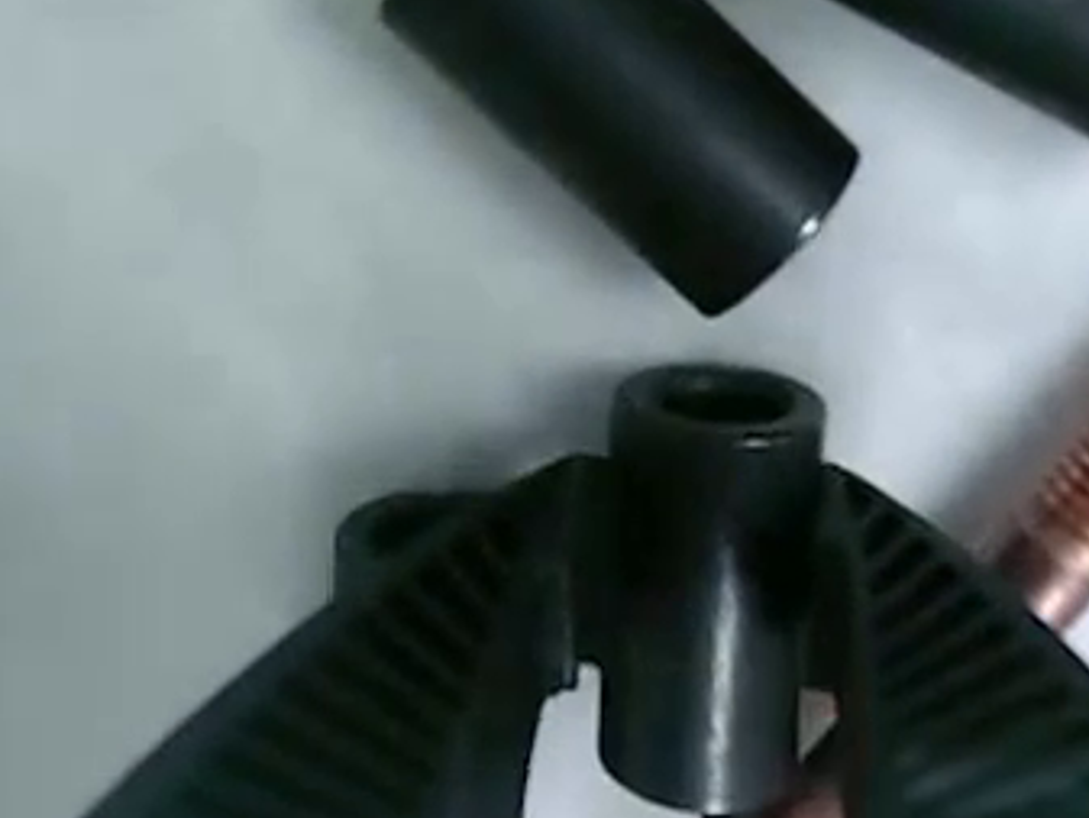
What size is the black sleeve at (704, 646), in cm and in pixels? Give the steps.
Physical span ≈ 3.5 cm
Endpoints: (696, 812), (720, 367)
Apparent span = √((720 - 696)² + (812 - 367)²) = 446 px
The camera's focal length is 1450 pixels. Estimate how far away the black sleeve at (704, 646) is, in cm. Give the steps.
Depth = focal length × physical span / apparent span = 1450 × 3.5 / 446 = 11.4 cm
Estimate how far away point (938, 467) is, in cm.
12.1
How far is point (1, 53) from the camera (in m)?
0.113
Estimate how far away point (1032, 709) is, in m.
0.095
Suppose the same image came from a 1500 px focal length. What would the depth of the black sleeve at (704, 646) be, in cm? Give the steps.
Depth = focal length × physical span / apparent span = 1500 × 3.5 / 446 = 11.8 cm
